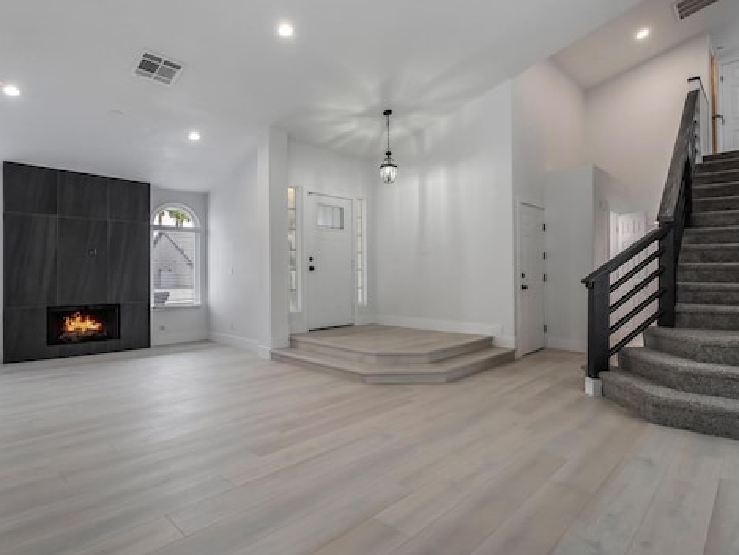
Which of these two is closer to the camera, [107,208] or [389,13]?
[389,13]

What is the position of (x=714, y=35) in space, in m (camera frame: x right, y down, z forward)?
(5.77, -4.05, 6.52)

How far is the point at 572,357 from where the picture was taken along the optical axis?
531 centimetres

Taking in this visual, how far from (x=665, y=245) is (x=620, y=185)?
10.5 ft

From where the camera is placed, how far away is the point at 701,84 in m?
6.13

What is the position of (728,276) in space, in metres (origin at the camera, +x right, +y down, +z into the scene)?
(3.43, -0.01, 3.77)

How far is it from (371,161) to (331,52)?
9.90 feet

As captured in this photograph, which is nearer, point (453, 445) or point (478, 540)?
point (478, 540)

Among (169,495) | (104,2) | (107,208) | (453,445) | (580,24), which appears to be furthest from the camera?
(107,208)

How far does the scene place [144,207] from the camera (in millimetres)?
6745

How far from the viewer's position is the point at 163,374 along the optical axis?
4886 mm

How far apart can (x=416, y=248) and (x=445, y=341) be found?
184 centimetres

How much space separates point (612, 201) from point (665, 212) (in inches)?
105

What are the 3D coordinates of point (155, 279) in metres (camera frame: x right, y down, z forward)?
(-3.78, 0.03, 7.05)

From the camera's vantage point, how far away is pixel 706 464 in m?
2.36

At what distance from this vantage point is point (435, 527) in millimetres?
1814

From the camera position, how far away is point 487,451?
258 centimetres

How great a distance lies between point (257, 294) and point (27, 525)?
4.31 meters

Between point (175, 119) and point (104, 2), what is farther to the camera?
point (175, 119)

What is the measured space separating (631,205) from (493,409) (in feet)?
17.5

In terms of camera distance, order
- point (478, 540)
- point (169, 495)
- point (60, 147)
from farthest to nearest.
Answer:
point (60, 147)
point (169, 495)
point (478, 540)

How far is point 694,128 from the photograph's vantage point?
5.07 meters

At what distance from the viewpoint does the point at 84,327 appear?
20.7 ft
